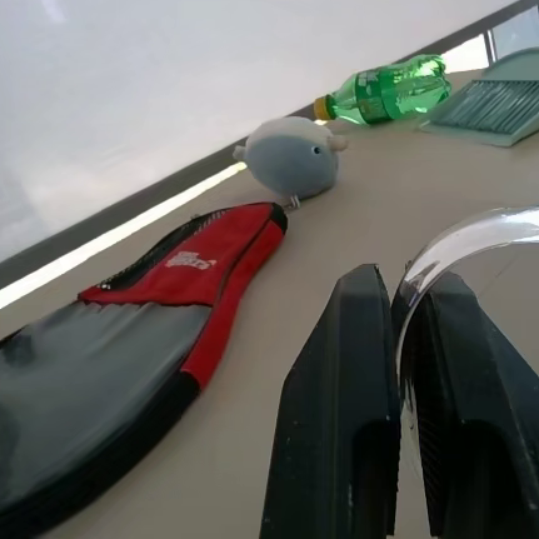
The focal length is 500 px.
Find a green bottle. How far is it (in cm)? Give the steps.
Location: (404, 89)
Edges: (316, 114), (444, 77)
Apparent span = sqrt((444 - 316)^2 + (114 - 77)^2) = 133 px
Physical span: about 16.0 cm
Distance from the camera = focal length * physical span / apparent span = 500 * 16.0 / 133 = 60.2 cm
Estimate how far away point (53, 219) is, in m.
0.607
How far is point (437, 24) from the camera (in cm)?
101.4
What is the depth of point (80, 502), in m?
0.204
